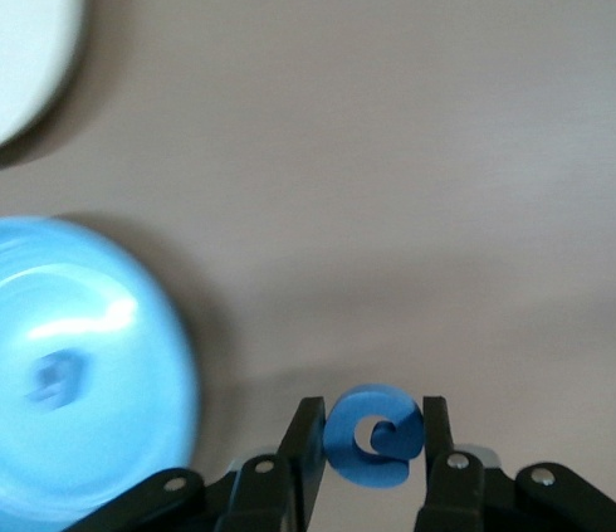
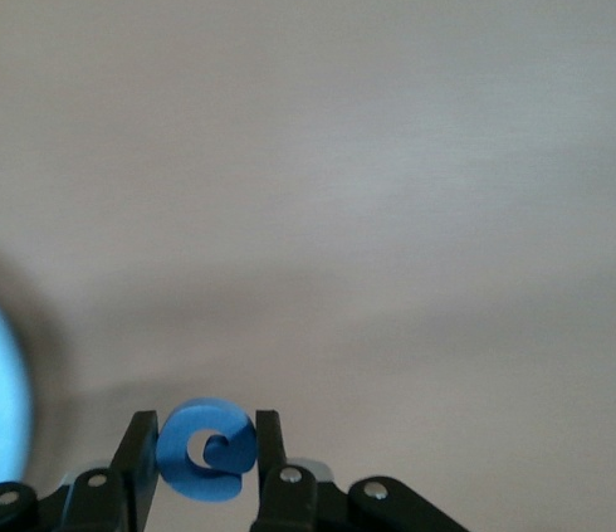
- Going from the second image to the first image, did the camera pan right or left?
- left
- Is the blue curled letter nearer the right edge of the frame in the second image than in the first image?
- no
